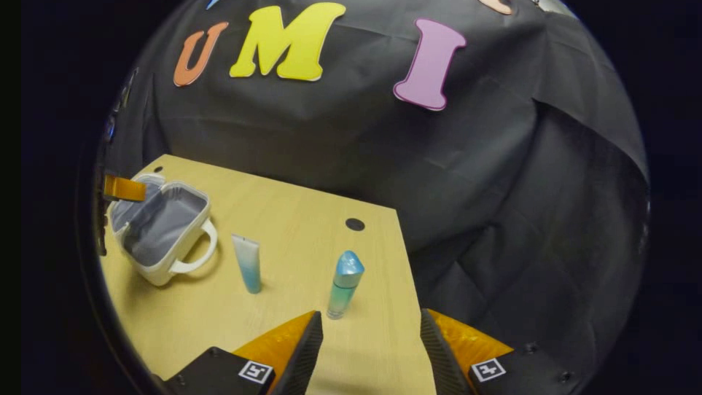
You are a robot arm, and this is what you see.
Depth reading at point 256,343?
a: 0.089 m
b: 0.900 m
c: 0.192 m
d: 0.416 m
a
Relative to the camera, is point 504,289 nearer than point 523,306?
a: No
b: Yes
a
Measure how far point 504,289 and point 523,306 are from each other.
a: 0.900 m
b: 0.100 m
c: 0.433 m
d: 0.208 m
b
Q: distance between point 432,292 and point 358,154?
a: 1.516 m
b: 0.740 m
c: 0.361 m
b
How far back is point 432,292 relative to point 358,154, as seen by the camera?
a: 0.096 m
b: 0.238 m
c: 0.151 m
b
How much distance separates the camera from point 348,352?
a: 0.100 m
b: 0.058 m
c: 0.299 m
d: 0.173 m
c
I'd like the distance from the camera to point 458,199.
a: 0.747 m
b: 1.800 m
c: 1.160 m
a
